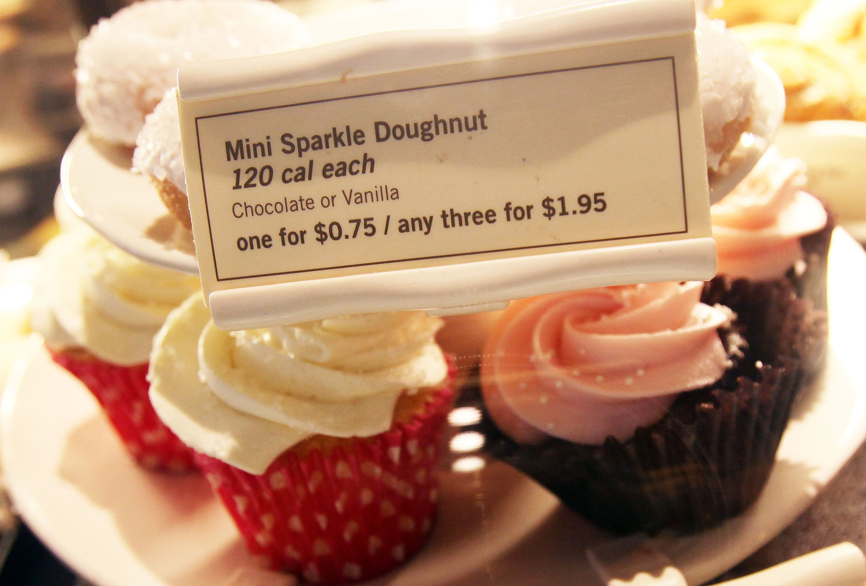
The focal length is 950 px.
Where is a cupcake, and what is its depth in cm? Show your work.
Position in the image: (649, 395)
Endpoints: (482, 421), (804, 375)
Size in the image = √((804 - 482)² + (421 - 375)²) = 325 px
Actual size ≈ 7.6 cm
Depth = focal length × actual size / size in the image = 950 × 7.6 / 325 = 22.2 cm
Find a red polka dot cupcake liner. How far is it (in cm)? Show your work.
Position in the image: (341, 501)
Endpoints: (241, 532), (436, 472)
Size in the image = √((436 - 241)² + (532 - 472)²) = 204 px
Actual size ≈ 5.1 cm
Depth = focal length × actual size / size in the image = 950 × 5.1 / 204 = 23.8 cm
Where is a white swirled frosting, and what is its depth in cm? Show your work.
Position in the image: (286, 380)
Endpoints: (152, 395), (445, 362)
Size in the image = √((445 - 152)² + (395 - 362)²) = 295 px
Actual size ≈ 7.0 cm
Depth = focal length × actual size / size in the image = 950 × 7.0 / 295 = 22.5 cm
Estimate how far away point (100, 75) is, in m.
0.236
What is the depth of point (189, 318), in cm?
24.3
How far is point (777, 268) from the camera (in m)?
0.255
